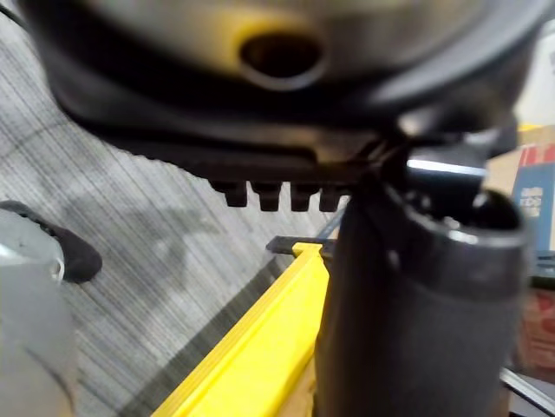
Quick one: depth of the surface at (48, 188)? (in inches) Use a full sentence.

The depth of the surface at (48, 188) is 19.2 inches.

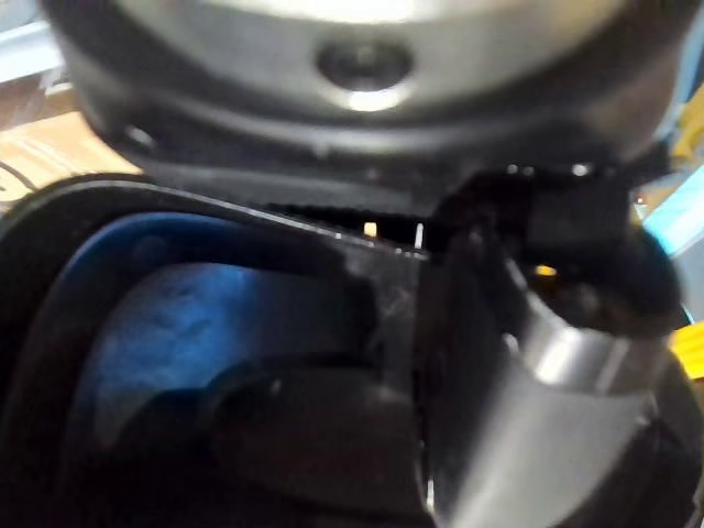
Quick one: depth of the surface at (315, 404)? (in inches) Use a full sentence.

The depth of the surface at (315, 404) is 4.3 inches.

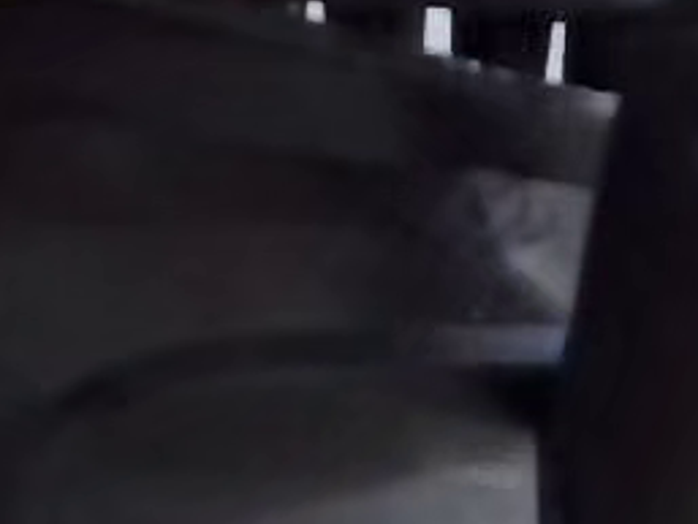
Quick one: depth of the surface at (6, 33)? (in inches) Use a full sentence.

The depth of the surface at (6, 33) is 3.2 inches.

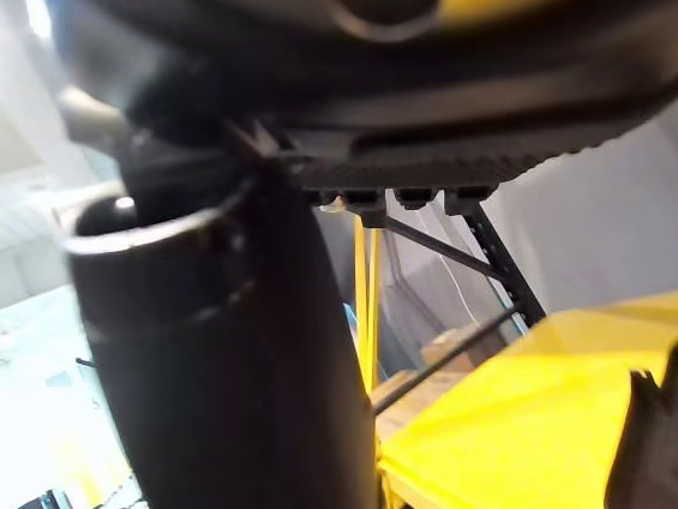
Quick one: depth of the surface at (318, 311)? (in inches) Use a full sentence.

The depth of the surface at (318, 311) is 2.4 inches.

